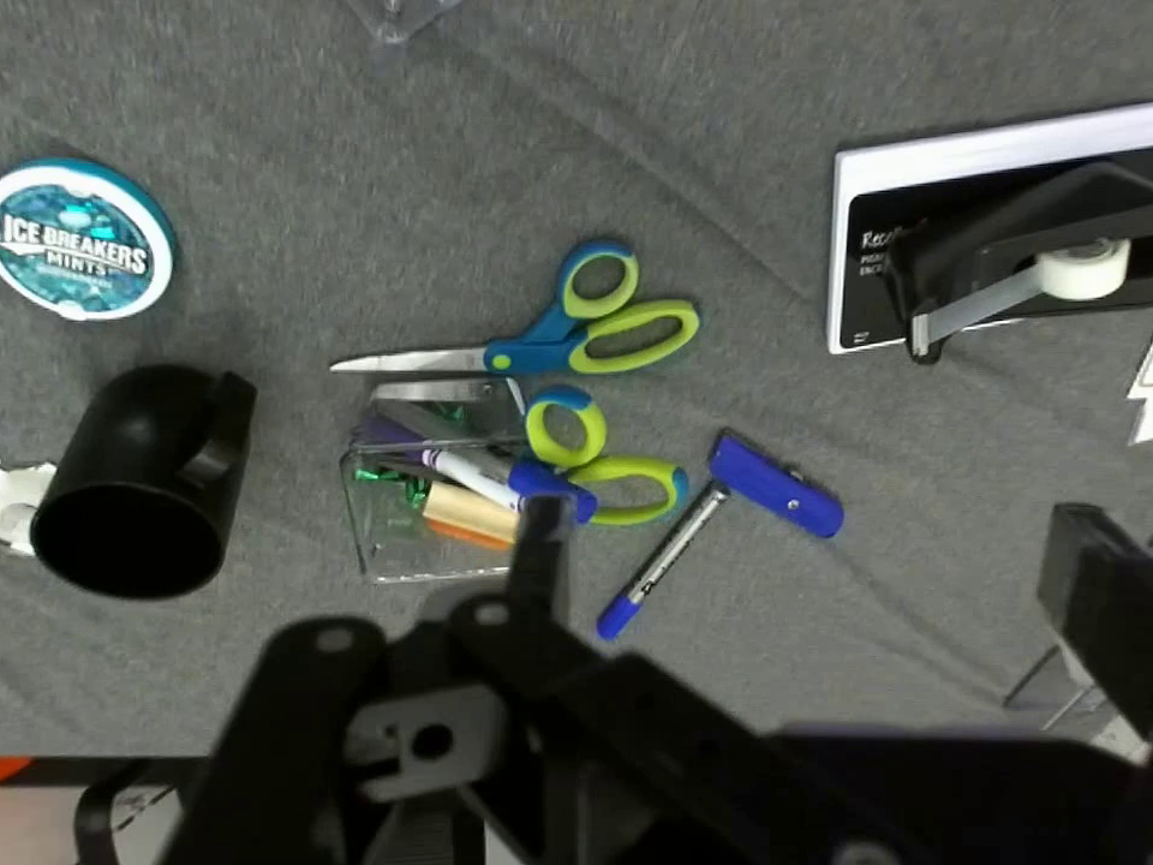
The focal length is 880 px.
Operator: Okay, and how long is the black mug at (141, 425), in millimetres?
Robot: I'd guess 123 millimetres.
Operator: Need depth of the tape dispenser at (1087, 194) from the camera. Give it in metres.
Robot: 0.444 metres, roughly.
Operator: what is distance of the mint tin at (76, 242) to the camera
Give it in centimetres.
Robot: That's 41.6 centimetres.
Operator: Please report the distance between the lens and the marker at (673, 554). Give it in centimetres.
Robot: About 62.8 centimetres.
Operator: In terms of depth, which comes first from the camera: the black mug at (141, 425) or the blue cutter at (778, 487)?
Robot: That would be the black mug.
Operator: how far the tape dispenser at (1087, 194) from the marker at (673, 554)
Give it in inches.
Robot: About 13.5 inches, straight-line.
